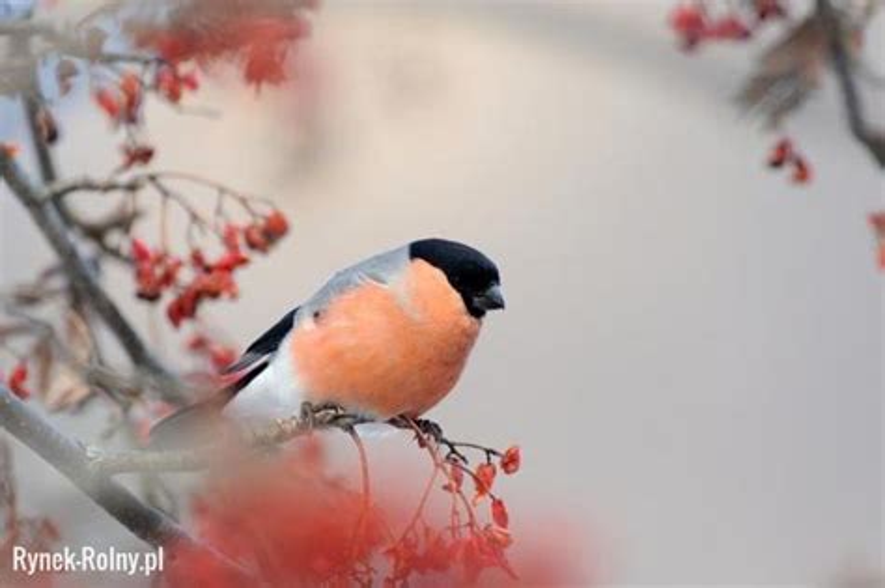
sensor-to-berry cluster at [202, 267] distance	0.884 m.
the bird at [361, 342] to pixel [90, 406] straight line	0.106 m.
the bird depth (from camera)	0.895 m.
pixel [280, 47] camera depth	0.878 m.
pixel [90, 406] camera depth	0.878 m.
est. distance the berry cluster at [202, 267] to pixel [280, 351]	0.047 m.
